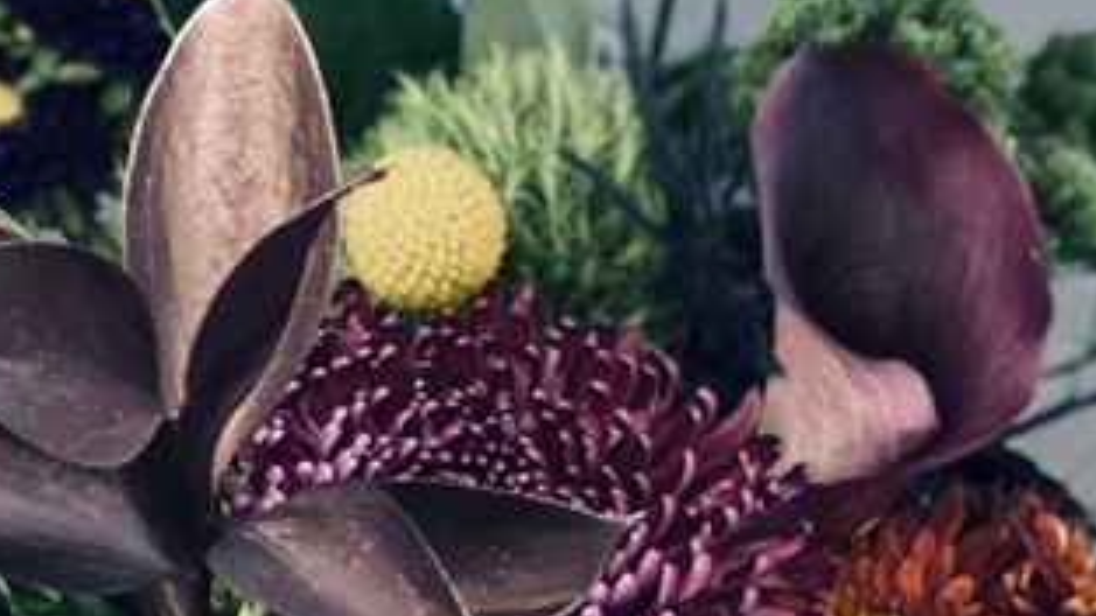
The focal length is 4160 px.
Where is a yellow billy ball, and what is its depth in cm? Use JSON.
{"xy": [425, 229], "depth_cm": 74.2}
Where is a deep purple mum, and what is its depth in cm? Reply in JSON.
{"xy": [579, 453], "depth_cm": 67.3}
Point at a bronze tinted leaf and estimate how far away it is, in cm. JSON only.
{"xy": [225, 166], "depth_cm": 60.9}
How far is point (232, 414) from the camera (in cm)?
60.1
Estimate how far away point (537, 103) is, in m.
0.801
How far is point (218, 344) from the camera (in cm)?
58.4
